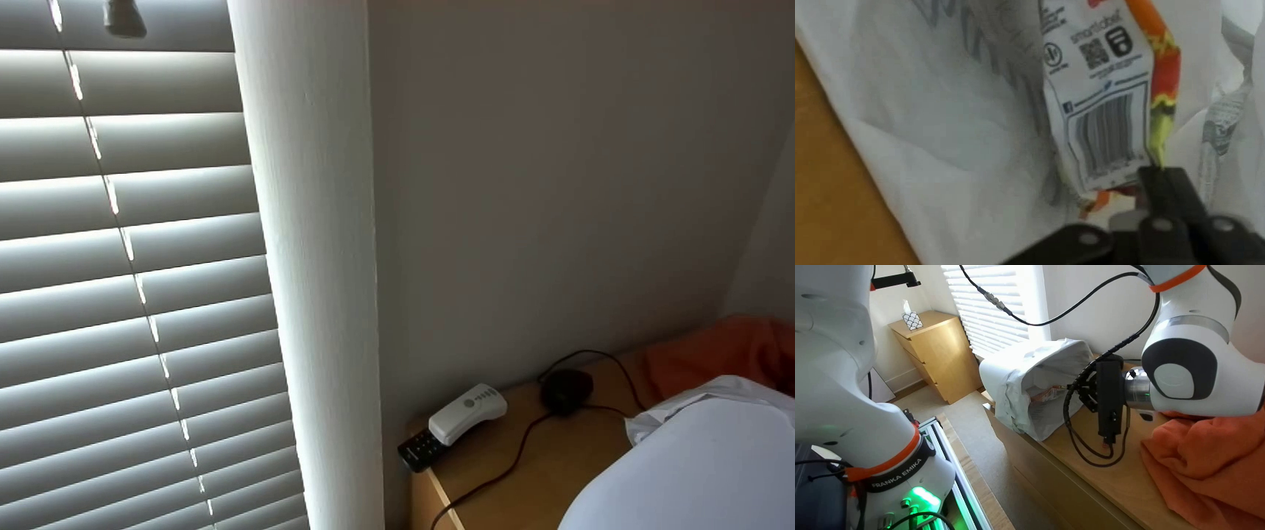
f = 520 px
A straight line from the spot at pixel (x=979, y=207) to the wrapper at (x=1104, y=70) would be 8 centimeters long.
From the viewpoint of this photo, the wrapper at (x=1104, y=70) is 18 centimeters away.
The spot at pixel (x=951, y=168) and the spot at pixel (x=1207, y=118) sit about 22 centimeters from each other.
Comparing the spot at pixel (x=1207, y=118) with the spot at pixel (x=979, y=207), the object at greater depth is the spot at pixel (x=1207, y=118).
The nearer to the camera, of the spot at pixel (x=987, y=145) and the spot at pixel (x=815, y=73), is the spot at pixel (x=815, y=73).
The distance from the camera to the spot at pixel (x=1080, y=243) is 12 centimeters.
